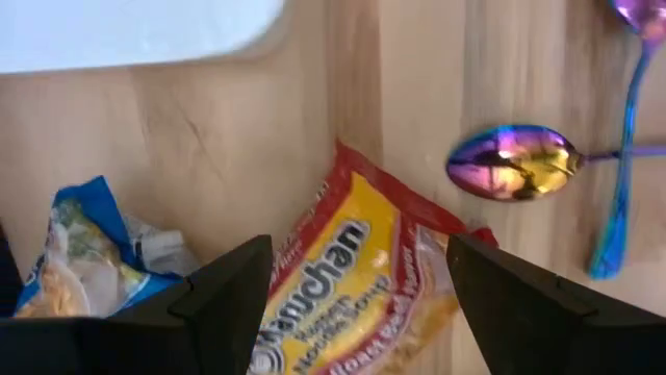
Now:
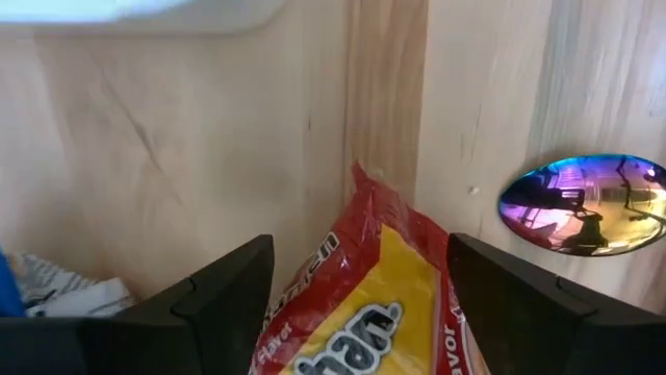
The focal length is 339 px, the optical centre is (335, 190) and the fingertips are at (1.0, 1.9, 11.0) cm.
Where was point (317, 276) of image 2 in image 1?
[316, 209]
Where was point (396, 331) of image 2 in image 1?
[367, 240]
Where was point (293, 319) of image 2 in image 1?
[302, 238]
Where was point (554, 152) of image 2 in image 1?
[482, 125]
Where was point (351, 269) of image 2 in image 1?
[333, 199]
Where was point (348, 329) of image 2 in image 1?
[333, 239]
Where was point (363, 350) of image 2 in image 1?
[344, 253]
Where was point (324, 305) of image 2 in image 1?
[317, 224]
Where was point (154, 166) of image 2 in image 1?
[202, 150]
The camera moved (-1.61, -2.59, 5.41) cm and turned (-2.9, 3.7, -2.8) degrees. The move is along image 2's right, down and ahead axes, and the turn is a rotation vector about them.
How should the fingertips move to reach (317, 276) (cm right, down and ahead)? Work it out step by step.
Same point in image 1: (316, 209)
Lens distortion: small
Corrected for the turn = (316, 209) rotated by (2.9, -3.7, 2.8) degrees = (293, 190)
Disparity in y = 190 - 276 = -86 px
Pixels from centre = 190 - 190 = 0 px
Depth = (focal length * move down - pixels from centre * move ahead) / disparity = (339 * (-2.59) - 0 * 5.41) / (-86) = (-878.01 - 0) / (-86) = -878.01 / (-86) = 10.2 cm
Right of the camera = (x - centre x) * depth / focal length = (317 - 335) * 10.2 / 339 = -0.5 cm
Down from the camera = (y - centre y) * depth / focal length = (276 - 190) * 10.2 / 339 = 2.6 cm
From the fingertips = (right, down, depth) - fingertips = (-0.5, 2.6, 10.2) - (1.0, 1.9, 11.0) = (-1.5, 0.7, -0.8) cm
Between the fingers? yes
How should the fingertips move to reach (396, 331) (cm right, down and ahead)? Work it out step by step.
Same point in image 1: (367, 240)
Lens distortion: small
Corrected for the turn = (367, 240) rotated by (2.9, -3.7, 2.8) degrees = (343, 223)
Disparity in y = 223 - 331 = -108 px
Pixels from centre = 223 - 190 = 33 px
Depth = (focal length * move down - pixels from centre * move ahead) / disparity = (339 * (-2.59) - 33 * 5.41) / (-108) = (-878.01 - 178.53) / (-108) = -1056.54 / (-108) = 9.8 cm
Right of the camera = (x - centre x) * depth / focal length = (396 - 335) * 9.8 / 339 = 1.8 cm
Down from the camera = (y - centre y) * depth / focal length = (331 - 190) * 9.8 / 339 = 4.1 cm
From the fingertips = (right, down, depth) - fingertips = (1.8, 4.1, 9.8) - (1.0, 1.9, 11.0) = (0.8, 2.2, -1.2) cm
Between the fingers? maybe
